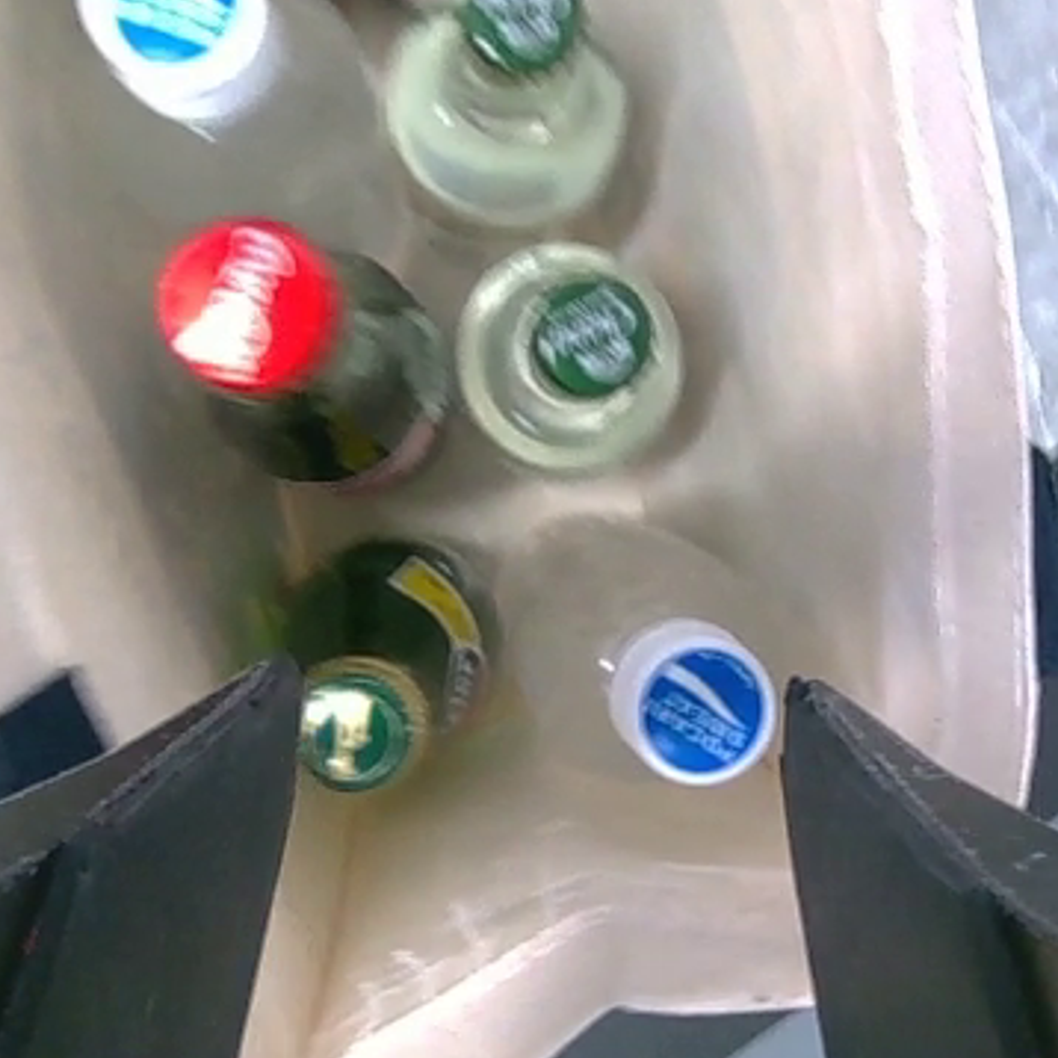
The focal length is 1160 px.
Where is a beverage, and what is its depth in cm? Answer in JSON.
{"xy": [568, 338], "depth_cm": 25.5}
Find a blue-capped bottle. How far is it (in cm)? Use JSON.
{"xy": [639, 642], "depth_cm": 23.6}
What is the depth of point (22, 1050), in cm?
7.8
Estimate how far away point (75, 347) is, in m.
0.236
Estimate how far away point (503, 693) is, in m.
0.313
